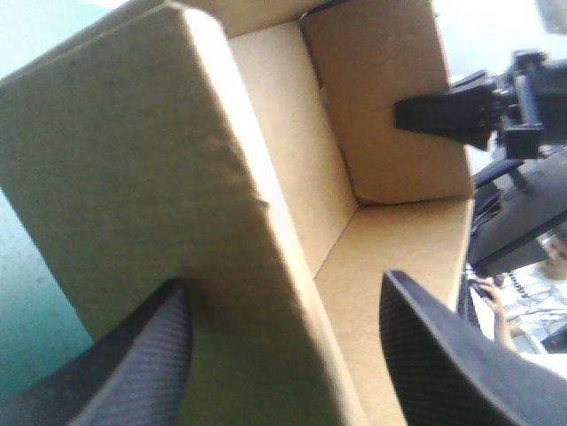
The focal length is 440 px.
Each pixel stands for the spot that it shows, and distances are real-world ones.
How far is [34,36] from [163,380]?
476mm

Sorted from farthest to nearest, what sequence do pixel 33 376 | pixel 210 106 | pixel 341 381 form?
pixel 33 376 > pixel 341 381 > pixel 210 106

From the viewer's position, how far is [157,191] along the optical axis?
0.113 meters

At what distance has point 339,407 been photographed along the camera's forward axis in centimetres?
11.9

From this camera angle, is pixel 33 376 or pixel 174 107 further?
pixel 33 376

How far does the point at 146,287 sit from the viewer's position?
131mm

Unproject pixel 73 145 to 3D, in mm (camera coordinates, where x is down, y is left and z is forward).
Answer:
(-12, 55, 118)

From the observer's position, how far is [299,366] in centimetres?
11.6

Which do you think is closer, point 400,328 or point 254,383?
point 400,328

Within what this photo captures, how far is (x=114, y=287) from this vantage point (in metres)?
0.138

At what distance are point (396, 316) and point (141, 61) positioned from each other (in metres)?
0.082

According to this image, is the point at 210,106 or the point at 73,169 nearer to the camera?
the point at 210,106

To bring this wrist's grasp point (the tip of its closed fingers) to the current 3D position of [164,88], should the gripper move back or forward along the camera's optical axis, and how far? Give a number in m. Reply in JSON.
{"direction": "back", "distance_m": 0.022}

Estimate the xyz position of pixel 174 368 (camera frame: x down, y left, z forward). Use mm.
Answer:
(41, 25, 102)

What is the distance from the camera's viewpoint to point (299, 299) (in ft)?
0.355

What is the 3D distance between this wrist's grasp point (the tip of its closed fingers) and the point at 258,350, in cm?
1.4

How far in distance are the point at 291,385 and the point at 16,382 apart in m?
0.234

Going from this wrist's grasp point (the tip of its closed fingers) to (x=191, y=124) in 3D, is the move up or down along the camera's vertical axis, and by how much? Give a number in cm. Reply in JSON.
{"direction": "up", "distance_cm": 4.7}

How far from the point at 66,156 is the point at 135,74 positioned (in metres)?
0.037

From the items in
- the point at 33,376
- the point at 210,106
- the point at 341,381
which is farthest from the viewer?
the point at 33,376

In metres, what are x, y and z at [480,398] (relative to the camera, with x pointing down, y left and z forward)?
(0.030, -0.029, 0.064)

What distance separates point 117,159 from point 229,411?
0.085 meters

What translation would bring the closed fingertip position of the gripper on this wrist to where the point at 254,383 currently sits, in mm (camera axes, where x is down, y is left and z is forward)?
(24, 9, 7)

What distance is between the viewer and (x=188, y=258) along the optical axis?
118mm

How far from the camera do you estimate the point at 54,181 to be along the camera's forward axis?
0.419ft

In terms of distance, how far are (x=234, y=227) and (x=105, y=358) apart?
40 millimetres

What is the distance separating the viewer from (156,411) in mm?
91
